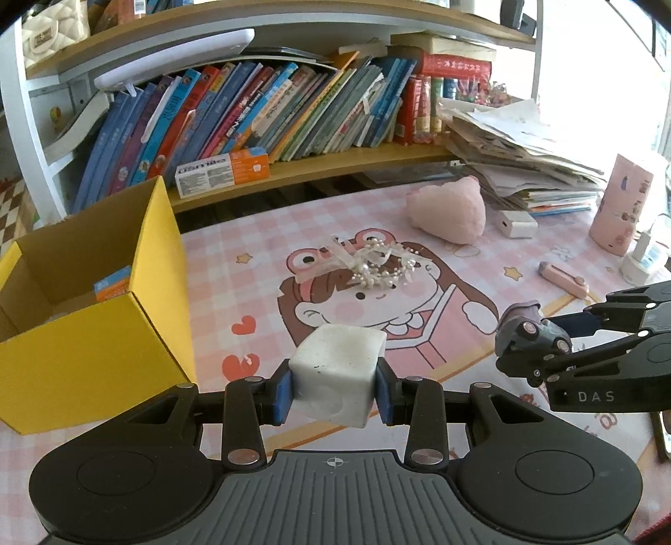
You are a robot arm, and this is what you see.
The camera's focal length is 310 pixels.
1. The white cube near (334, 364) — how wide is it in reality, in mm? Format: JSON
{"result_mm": 37}
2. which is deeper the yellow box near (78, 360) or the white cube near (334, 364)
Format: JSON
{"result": "yellow box"}
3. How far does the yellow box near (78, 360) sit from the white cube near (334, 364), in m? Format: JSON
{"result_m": 0.184}
